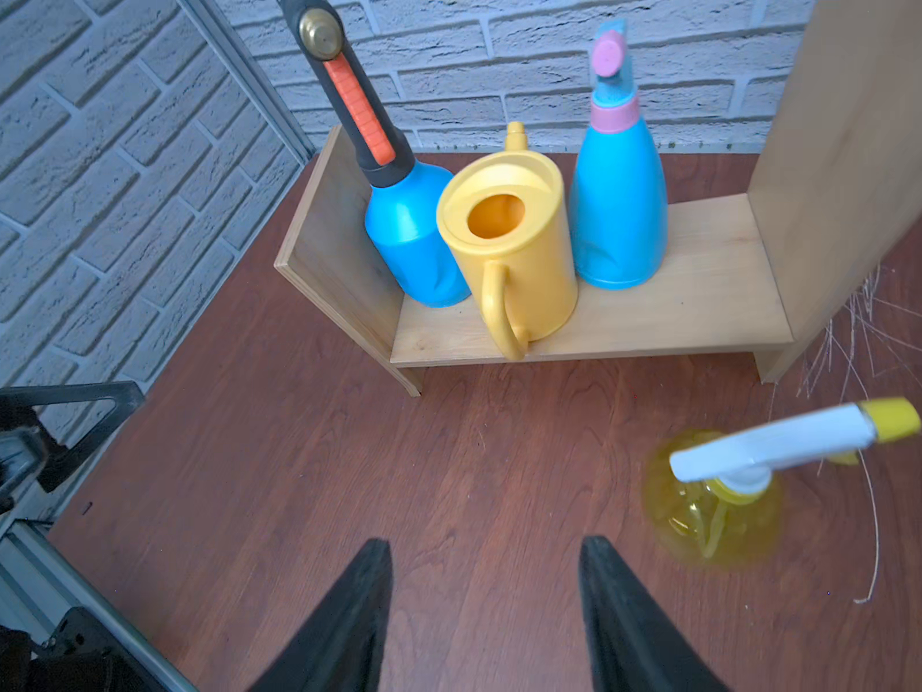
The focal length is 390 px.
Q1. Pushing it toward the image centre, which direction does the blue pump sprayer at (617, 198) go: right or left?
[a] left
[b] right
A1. [a] left

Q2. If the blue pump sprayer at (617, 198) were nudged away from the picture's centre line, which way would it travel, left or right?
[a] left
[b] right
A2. [b] right

